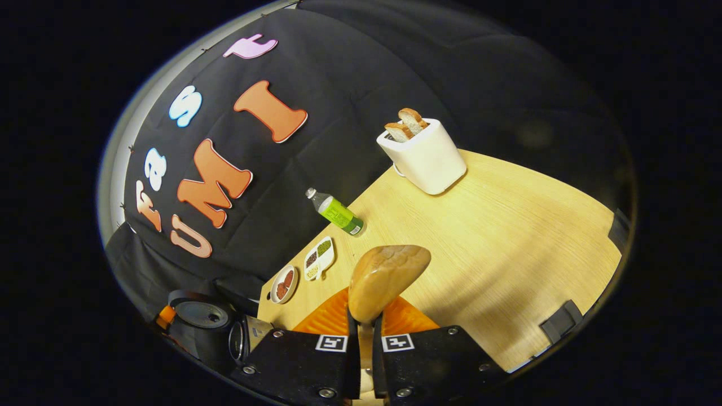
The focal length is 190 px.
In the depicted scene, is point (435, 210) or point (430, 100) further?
point (430, 100)

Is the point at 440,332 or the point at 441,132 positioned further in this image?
the point at 441,132

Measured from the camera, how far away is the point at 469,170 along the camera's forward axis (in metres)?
0.355

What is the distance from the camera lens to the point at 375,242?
44.7 cm

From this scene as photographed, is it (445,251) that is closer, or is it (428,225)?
(445,251)

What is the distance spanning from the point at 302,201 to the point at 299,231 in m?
0.164

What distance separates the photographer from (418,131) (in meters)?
0.326

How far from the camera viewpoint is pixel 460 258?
252mm

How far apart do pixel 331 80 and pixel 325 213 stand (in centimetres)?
55.7

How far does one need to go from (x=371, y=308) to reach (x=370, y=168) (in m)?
0.662

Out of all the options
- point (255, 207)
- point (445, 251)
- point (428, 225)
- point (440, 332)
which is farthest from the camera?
point (255, 207)

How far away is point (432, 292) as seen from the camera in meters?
0.247

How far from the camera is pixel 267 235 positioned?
0.733m

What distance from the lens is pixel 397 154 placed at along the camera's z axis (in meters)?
0.345

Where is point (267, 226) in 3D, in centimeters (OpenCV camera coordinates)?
(-41.9, 10.0, 71.7)

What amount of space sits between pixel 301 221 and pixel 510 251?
733mm

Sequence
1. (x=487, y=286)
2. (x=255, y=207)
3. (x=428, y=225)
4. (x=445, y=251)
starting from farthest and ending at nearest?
(x=255, y=207) → (x=428, y=225) → (x=445, y=251) → (x=487, y=286)

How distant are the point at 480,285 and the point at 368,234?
1.102ft

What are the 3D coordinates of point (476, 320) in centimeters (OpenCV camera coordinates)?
(15.3, 17.2, 16.0)

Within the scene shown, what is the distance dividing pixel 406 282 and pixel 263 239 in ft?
2.699

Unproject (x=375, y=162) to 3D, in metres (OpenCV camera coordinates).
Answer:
(0.052, -0.198, 0.696)

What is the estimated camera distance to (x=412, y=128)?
13.34 inches

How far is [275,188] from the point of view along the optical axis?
0.657m
